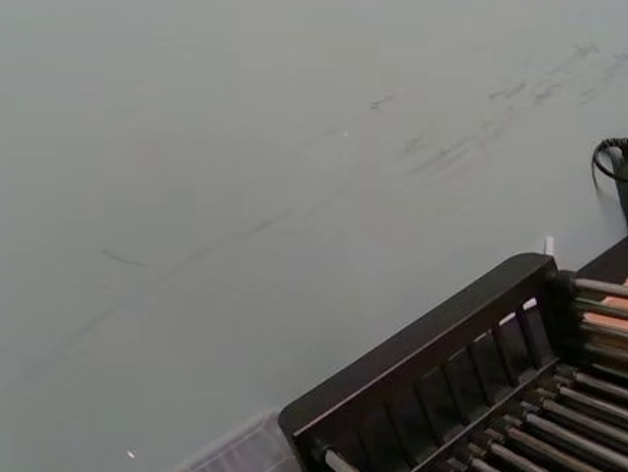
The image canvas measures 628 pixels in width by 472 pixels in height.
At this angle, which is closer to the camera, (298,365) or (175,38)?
(175,38)

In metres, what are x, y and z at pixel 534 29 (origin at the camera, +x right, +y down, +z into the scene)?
(0.188, -0.176, 0.491)

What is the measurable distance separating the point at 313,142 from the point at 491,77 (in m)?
0.17

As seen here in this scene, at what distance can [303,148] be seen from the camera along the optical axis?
1.389 feet

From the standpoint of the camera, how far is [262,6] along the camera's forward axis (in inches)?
15.12

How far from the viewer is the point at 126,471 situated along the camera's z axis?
1.384ft

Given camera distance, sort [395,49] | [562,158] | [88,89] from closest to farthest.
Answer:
[88,89], [395,49], [562,158]

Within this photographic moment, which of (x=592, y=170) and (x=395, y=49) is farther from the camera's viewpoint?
(x=592, y=170)

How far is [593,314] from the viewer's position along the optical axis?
0.39 m

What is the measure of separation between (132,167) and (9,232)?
0.288 feet

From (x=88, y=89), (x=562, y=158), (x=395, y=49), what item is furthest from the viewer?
(x=562, y=158)

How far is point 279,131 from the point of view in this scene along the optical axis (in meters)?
0.41

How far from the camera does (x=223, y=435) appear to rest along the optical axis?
44.6cm

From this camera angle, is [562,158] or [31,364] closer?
[31,364]

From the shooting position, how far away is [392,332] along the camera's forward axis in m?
0.49

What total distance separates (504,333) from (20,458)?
35.2cm

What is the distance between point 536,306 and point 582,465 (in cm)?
11.5

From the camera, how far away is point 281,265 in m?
0.43

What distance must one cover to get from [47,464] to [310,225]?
254 mm

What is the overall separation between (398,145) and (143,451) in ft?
0.99

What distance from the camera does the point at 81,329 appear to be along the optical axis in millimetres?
388

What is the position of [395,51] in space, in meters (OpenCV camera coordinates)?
(0.062, -0.141, 0.439)

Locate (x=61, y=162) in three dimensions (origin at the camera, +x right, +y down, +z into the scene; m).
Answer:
(-0.162, -0.047, 0.361)
